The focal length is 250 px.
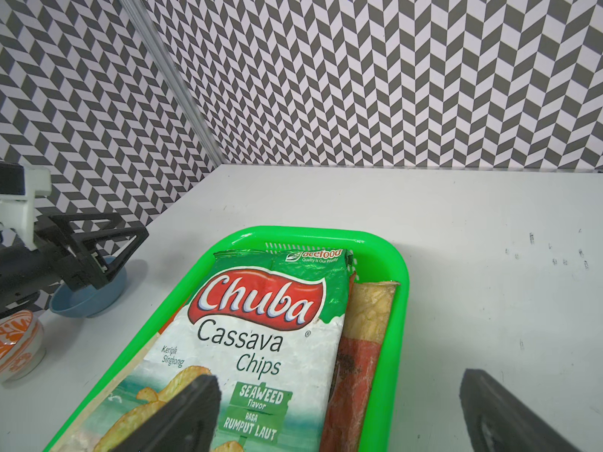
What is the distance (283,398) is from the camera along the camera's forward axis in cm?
18.3

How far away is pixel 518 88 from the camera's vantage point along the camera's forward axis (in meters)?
0.391

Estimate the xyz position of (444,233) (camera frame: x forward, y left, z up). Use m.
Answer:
(0.382, -0.225, -0.012)

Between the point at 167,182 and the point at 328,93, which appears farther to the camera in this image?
the point at 167,182

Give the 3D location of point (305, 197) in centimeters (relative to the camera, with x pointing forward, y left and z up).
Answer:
(55.0, -1.2, 5.6)

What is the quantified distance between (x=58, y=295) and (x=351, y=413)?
1.878ft

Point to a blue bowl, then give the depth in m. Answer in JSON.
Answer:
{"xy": [92, 298], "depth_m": 0.451}

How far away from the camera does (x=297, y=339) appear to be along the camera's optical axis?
20.9 cm

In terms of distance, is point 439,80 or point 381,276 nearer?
point 381,276

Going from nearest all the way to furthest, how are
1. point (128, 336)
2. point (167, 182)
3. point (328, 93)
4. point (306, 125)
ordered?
1. point (128, 336)
2. point (328, 93)
3. point (306, 125)
4. point (167, 182)

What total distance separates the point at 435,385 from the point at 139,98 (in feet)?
2.724

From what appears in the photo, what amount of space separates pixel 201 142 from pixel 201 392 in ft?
2.812

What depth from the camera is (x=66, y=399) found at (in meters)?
0.366

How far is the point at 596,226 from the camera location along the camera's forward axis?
0.317 metres

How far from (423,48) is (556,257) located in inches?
14.22

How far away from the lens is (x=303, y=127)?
63.3cm

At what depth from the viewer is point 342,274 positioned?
236mm

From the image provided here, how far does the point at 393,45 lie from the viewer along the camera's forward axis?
0.443 m
